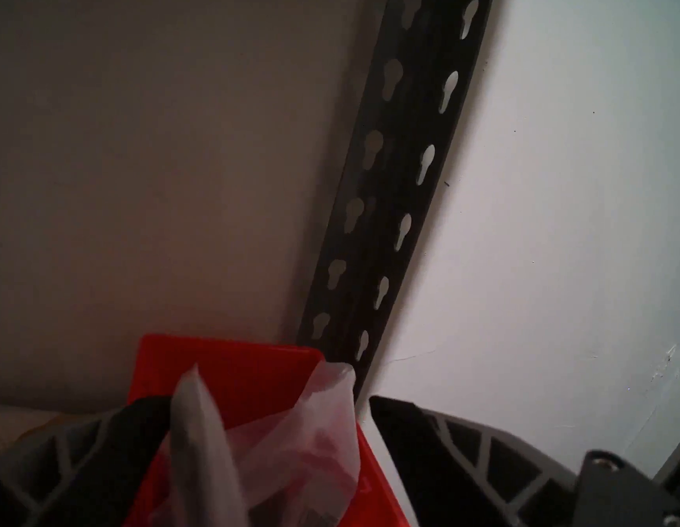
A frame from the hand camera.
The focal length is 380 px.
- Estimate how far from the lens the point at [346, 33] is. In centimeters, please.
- 20.6 cm or so.
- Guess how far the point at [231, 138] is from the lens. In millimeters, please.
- Its depth is about 205 mm.
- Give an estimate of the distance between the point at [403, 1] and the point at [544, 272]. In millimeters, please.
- Close to 247 mm.
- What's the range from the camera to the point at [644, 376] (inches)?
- Somewhere near 20.3 in.
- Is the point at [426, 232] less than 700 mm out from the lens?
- Yes
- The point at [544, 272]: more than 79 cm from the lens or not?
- No
